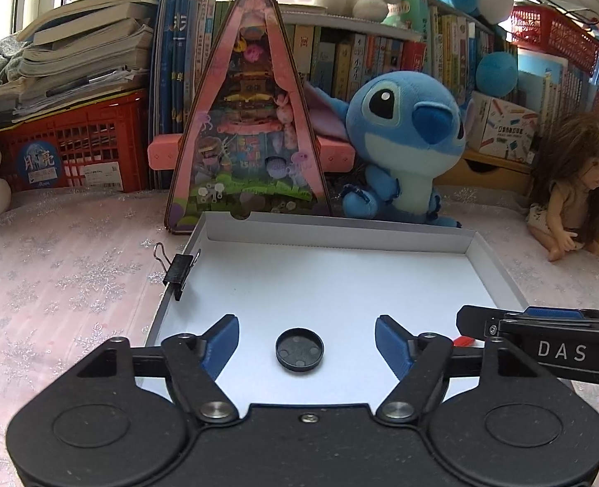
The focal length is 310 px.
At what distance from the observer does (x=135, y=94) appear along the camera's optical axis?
1.012 feet

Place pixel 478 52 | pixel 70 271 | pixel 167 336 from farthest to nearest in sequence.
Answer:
pixel 478 52, pixel 70 271, pixel 167 336

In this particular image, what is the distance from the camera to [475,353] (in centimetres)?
8.2

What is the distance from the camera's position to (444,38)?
371mm

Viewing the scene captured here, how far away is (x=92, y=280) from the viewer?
24.4 cm

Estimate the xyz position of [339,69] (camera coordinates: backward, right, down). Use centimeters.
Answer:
(-38.3, 5.5, -24.4)

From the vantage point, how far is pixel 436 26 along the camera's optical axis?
0.357 m

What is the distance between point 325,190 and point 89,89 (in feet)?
1.021

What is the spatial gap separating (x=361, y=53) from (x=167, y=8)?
0.265 m

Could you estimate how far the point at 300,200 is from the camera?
327mm

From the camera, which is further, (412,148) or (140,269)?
(412,148)

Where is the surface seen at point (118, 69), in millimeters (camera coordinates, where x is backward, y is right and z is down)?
(-274, -215, -204)

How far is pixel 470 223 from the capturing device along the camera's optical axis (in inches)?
15.53

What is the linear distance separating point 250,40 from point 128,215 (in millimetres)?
242

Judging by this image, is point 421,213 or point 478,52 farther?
point 478,52

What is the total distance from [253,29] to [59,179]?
1.180ft

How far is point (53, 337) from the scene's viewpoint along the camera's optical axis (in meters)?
0.186

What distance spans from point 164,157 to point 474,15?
52.3 centimetres

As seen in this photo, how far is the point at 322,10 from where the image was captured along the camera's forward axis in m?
0.325

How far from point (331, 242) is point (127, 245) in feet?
0.708

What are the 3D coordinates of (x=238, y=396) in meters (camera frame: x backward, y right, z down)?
(-0.180, -0.040, 0.098)

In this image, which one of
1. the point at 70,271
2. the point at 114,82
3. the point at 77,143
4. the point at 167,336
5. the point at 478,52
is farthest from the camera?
the point at 478,52

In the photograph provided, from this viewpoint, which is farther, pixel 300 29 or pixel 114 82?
pixel 300 29
